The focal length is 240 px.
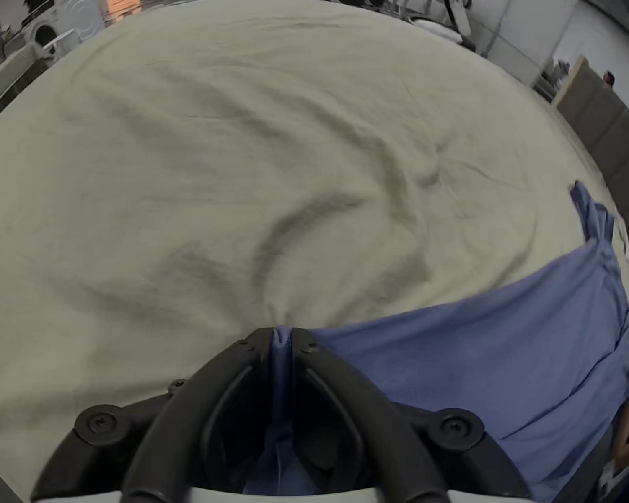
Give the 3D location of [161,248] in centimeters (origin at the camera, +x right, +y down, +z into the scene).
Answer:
(-7.6, 0.0, 10.3)

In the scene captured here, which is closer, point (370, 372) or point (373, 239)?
point (370, 372)

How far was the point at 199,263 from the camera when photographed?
10.4cm

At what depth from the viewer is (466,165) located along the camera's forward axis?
0.175 meters

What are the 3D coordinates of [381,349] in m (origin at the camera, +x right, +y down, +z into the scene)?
(0.031, 0.045, 0.103)

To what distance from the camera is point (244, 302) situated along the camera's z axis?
4.15 inches

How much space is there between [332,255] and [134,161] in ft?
0.474

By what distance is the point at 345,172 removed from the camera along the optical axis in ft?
0.467

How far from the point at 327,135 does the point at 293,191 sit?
6.0 centimetres

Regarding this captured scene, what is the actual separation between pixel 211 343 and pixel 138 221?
78 millimetres

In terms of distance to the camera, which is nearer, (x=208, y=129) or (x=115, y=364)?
(x=115, y=364)

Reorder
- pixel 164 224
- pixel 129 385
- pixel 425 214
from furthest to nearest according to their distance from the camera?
pixel 425 214
pixel 164 224
pixel 129 385

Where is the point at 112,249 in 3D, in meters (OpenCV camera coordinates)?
(-0.108, 0.002, 0.098)

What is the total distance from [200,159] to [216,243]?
0.062 metres

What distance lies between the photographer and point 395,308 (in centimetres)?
11.0

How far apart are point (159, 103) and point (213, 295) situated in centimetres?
18.0

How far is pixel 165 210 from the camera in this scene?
112 mm

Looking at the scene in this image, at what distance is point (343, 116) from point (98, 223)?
19.2cm

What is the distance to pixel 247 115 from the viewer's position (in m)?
0.153

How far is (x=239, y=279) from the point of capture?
10.7cm

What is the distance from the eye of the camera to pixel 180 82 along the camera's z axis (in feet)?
0.544

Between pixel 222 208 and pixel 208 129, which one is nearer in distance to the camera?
pixel 222 208

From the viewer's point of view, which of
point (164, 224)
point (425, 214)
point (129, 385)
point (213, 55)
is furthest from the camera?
point (213, 55)
